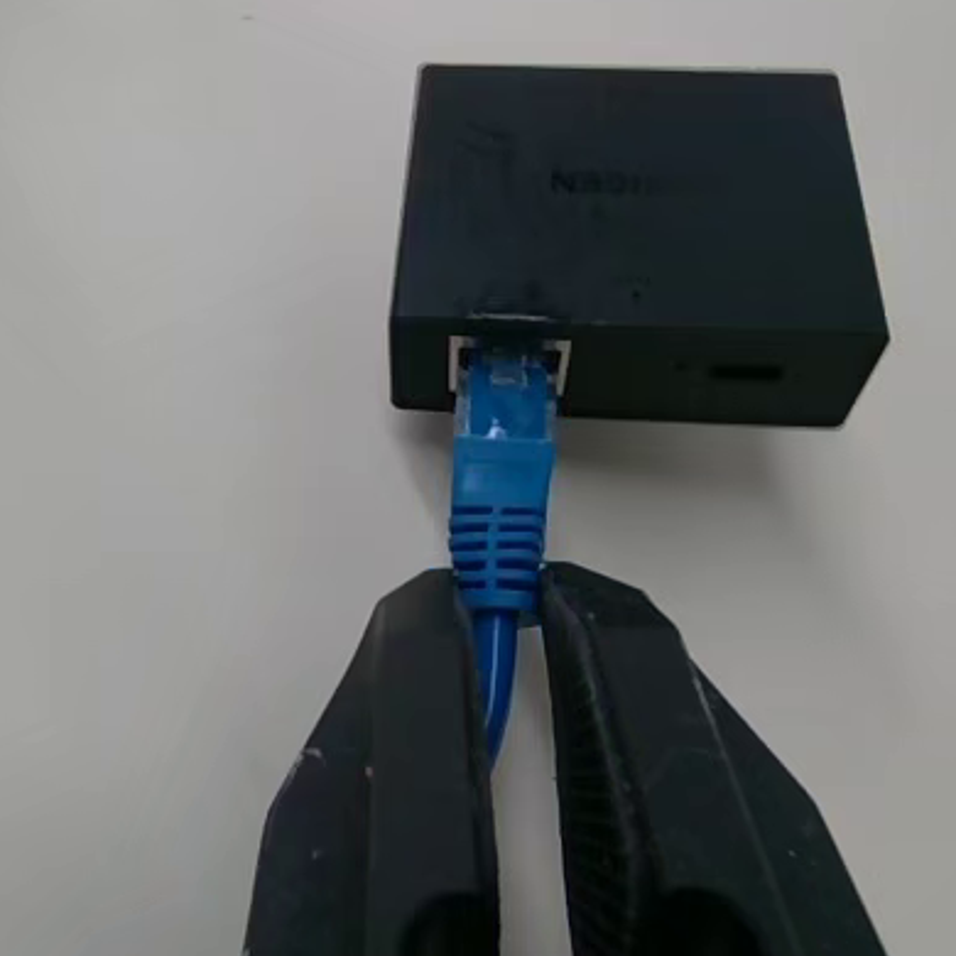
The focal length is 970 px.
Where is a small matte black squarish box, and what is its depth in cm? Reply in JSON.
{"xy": [636, 236], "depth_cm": 10.3}
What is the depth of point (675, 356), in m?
0.102
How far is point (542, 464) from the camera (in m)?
0.102
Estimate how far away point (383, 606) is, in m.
0.087
